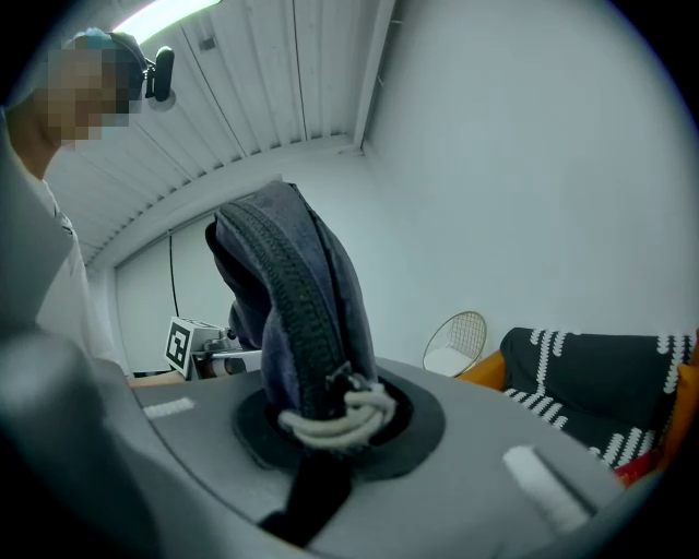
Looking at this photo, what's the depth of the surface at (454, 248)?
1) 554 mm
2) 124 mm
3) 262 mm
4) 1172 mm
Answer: 4) 1172 mm
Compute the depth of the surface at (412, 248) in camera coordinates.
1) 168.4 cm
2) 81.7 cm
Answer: 1) 168.4 cm
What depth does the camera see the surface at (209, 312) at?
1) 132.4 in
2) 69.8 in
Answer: 2) 69.8 in
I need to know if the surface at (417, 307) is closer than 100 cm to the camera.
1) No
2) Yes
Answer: 1) No
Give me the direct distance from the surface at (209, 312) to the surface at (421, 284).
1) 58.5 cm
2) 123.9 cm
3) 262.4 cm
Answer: 3) 262.4 cm
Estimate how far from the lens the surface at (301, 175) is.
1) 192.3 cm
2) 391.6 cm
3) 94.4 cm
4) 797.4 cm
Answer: 1) 192.3 cm
